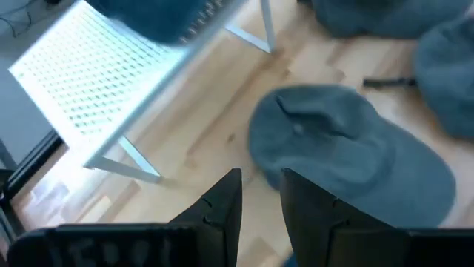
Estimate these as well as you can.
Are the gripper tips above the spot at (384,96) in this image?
No.

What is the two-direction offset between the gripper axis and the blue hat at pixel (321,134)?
4.3 inches right; 2.5 inches down.

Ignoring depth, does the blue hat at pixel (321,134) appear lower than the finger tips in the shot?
No.

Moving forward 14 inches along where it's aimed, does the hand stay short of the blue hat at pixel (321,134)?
No.

